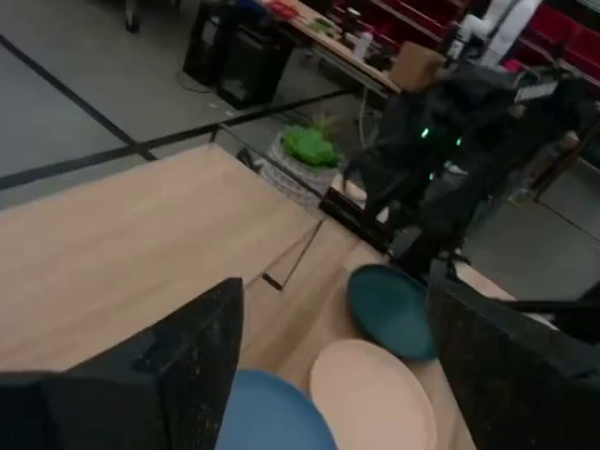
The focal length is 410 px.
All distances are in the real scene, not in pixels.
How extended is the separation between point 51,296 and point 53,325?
0.026m

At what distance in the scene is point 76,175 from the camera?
5.777ft

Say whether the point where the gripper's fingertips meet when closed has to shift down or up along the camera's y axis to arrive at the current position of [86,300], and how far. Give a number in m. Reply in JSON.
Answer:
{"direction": "down", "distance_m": 0.040}

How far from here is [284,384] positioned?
0.476 meters

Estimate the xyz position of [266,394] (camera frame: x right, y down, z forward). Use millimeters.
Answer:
(-38, 196, 466)

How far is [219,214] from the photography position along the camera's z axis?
46.1 centimetres

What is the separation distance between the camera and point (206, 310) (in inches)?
3.26

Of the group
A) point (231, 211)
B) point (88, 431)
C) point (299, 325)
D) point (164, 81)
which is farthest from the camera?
point (164, 81)

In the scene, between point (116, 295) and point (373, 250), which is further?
point (373, 250)

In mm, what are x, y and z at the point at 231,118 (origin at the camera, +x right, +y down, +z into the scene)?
(-464, -728, 2768)

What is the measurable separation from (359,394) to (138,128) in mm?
2082

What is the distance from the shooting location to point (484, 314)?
0.080 m

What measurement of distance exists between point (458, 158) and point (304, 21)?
284.3cm

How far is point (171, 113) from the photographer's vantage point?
248.1 cm

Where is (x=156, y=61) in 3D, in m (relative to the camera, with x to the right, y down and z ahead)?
(-1.025, -1.169, 2.907)

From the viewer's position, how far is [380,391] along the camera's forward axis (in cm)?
55.5

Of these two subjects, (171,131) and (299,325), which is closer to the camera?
(299,325)

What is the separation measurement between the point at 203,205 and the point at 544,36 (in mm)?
3998

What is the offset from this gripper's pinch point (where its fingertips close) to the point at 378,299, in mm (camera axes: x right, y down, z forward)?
(126, 111, 604)

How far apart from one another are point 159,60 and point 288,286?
2.817 m

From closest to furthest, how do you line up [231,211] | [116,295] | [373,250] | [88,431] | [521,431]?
[88,431] → [521,431] → [116,295] → [231,211] → [373,250]

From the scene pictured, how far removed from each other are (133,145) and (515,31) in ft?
7.090

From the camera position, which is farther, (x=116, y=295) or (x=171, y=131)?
(x=171, y=131)

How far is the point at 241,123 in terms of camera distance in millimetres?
2760

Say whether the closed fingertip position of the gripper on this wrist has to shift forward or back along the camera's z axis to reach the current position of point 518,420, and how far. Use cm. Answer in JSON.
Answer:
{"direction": "back", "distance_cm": 4.0}

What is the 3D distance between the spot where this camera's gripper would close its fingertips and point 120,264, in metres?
0.301

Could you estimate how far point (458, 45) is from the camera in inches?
93.25
